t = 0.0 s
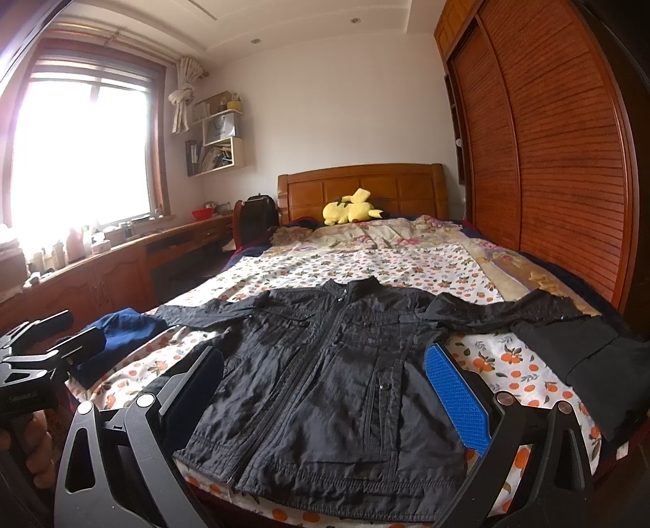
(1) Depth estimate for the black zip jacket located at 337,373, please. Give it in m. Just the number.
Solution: 0.41
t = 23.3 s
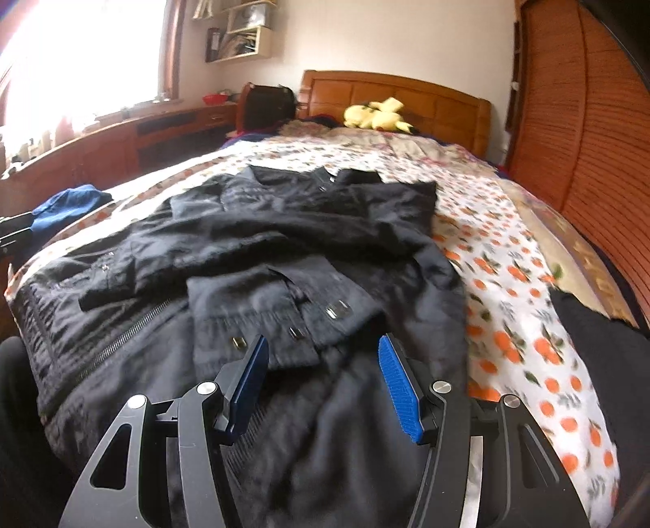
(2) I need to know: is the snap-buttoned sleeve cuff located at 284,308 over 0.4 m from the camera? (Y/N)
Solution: N
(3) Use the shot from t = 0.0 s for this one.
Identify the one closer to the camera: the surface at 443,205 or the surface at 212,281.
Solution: surface at 212,281
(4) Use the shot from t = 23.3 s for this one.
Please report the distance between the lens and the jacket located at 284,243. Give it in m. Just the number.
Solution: 0.26
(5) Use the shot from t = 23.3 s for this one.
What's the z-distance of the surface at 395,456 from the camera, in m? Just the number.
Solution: 0.11
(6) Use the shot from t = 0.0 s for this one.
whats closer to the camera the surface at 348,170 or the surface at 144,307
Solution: surface at 144,307
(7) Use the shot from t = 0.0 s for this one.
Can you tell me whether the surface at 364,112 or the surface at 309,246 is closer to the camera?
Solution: surface at 309,246
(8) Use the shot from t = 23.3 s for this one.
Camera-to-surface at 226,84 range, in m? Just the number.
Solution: 1.75
